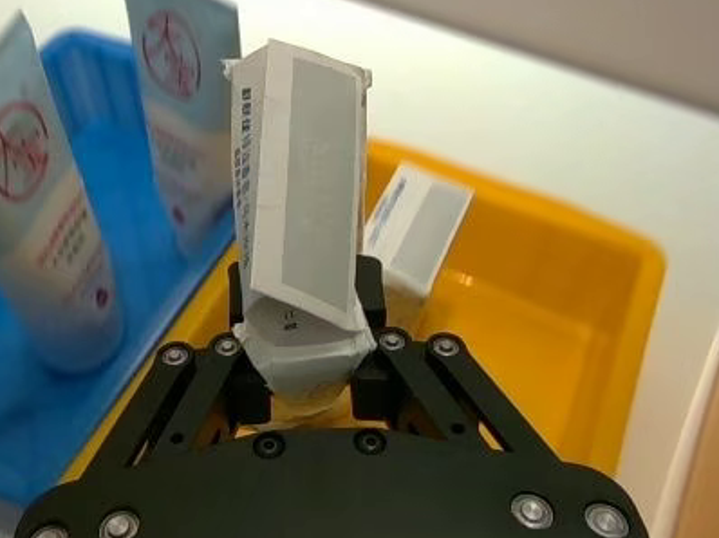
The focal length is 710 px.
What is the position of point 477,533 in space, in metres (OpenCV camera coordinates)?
(0.017, 0.039, 0.112)

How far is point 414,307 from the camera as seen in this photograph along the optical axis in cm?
27.9

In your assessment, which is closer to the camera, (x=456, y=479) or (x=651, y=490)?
(x=456, y=479)

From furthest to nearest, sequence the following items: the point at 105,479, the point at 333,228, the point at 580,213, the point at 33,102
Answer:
the point at 580,213 → the point at 33,102 → the point at 333,228 → the point at 105,479

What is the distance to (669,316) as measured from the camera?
1.306 feet

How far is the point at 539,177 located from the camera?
1.468ft

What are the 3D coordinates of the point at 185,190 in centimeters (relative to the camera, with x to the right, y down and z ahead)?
(-8.6, -3.9, 34.0)

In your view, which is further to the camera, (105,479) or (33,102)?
(33,102)

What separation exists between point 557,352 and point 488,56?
0.769 ft

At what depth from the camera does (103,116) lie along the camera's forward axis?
1.477 feet

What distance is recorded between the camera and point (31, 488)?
25.4cm

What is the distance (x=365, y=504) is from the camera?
0.382 ft

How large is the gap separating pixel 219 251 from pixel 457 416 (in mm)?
199

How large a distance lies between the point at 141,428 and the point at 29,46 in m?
0.177

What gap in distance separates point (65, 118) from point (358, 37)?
22.1 cm

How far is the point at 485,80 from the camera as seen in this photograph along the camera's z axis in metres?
0.495

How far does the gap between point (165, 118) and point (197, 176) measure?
0.032 metres

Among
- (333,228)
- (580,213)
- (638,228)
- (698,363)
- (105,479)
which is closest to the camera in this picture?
(105,479)

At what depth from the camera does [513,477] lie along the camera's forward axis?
12.3 centimetres

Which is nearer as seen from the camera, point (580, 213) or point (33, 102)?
point (33, 102)

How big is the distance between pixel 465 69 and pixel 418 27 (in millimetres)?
56

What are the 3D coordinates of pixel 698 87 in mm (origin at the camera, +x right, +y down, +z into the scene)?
(221, -121, 483)

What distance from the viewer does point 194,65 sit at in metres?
0.277
